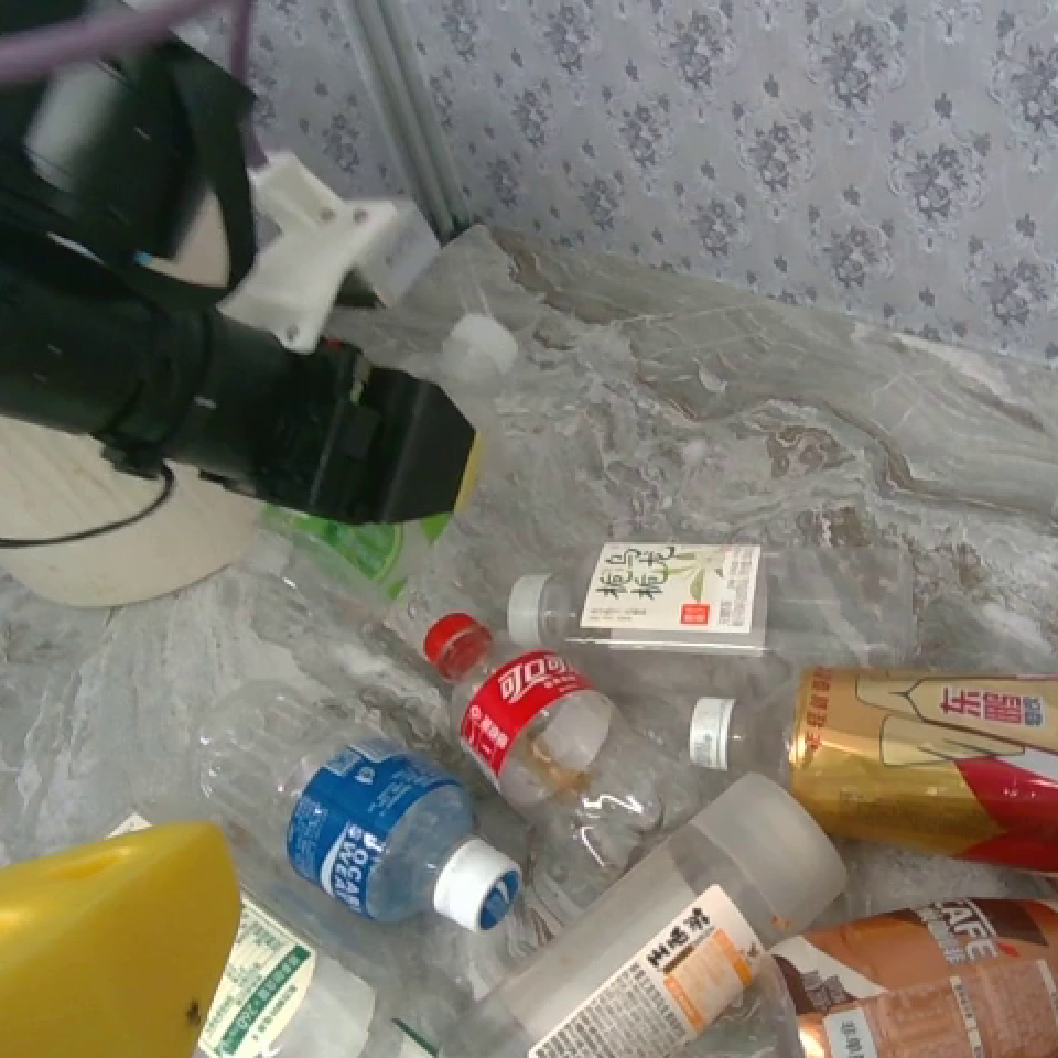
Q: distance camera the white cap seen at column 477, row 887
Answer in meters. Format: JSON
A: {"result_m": 0.329}
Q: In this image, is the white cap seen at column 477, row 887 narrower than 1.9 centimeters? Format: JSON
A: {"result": false}
